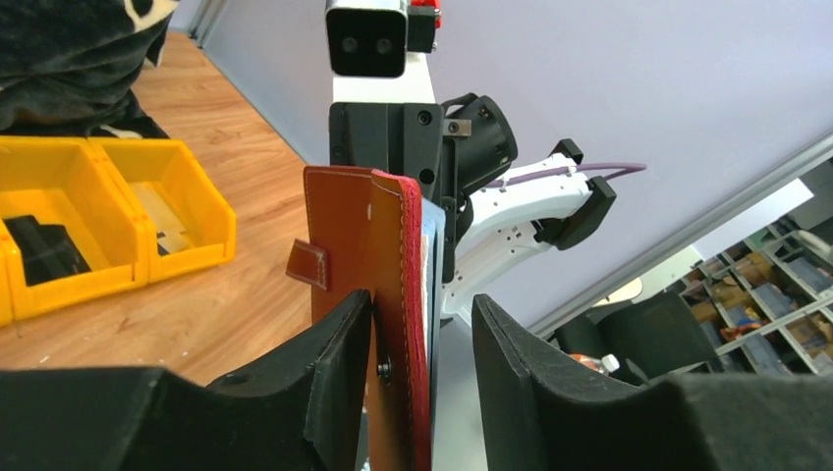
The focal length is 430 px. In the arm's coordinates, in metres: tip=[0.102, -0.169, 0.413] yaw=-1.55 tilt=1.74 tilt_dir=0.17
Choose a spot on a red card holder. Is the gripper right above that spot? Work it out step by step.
Red card holder: at (360, 254)
Going straight down, the gripper lands: below the picture
Offset right in the picture ≈ -0.022 m
Offset up in the picture ≈ 0.011 m
Picture right, in the arm's axes = (cos(yaw), sin(yaw)) = (cos(-1.55), sin(-1.55)) = (0.021, -1.000)
Picture up, in the arm's axes = (-sin(yaw), cos(yaw)) = (1.000, 0.021)
Move = offset right × picture right + offset up × picture up = -0.022 × (0.021, -1.000) + 0.011 × (1.000, 0.021) = (0.011, 0.022) m
New position = tip + move = (0.102, -0.169) + (0.011, 0.022) = (0.113, -0.147) m
Length of the move = √(0.011² + 0.022²) = 0.025 m
Lined up (within 0.02 m)? 0.025 ≥ 0.02, so no
